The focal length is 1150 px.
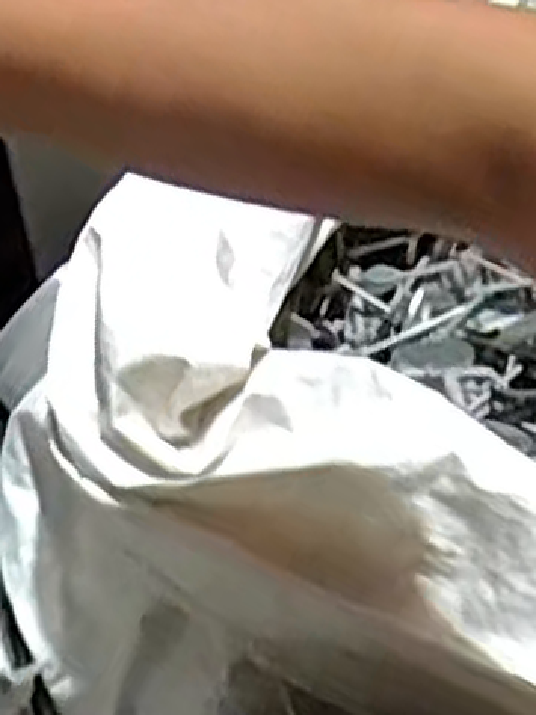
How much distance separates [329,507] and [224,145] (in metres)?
0.246

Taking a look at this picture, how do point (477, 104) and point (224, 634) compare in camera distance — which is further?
point (224, 634)

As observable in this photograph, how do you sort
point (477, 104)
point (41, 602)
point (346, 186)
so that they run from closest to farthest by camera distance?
point (477, 104), point (346, 186), point (41, 602)

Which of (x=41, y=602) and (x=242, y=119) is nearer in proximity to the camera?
(x=242, y=119)

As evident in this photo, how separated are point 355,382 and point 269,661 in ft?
0.464

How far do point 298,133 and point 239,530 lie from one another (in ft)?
0.902

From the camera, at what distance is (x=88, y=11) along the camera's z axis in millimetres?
324

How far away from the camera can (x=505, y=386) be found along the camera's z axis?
699 mm

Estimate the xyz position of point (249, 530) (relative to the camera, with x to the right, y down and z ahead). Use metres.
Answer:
(-0.009, 0.081, 0.557)

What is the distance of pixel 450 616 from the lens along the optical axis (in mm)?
539

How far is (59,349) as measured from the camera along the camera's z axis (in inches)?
24.01

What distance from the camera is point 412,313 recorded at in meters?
0.734

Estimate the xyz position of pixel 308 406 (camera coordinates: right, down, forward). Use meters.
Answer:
(0.020, 0.023, 0.564)

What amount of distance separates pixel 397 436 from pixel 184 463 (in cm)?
11.0

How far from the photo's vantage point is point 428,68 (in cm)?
30.5

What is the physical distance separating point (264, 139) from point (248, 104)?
0.48 inches

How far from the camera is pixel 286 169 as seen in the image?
34.1cm

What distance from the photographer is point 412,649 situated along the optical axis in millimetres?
498

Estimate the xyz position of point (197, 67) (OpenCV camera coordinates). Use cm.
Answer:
(-2.0, -8.3, 32.1)

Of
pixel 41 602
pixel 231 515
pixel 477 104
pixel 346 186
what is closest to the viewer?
pixel 477 104

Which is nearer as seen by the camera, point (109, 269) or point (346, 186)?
point (346, 186)

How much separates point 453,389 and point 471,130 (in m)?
0.396

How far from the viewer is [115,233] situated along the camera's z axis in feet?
1.945
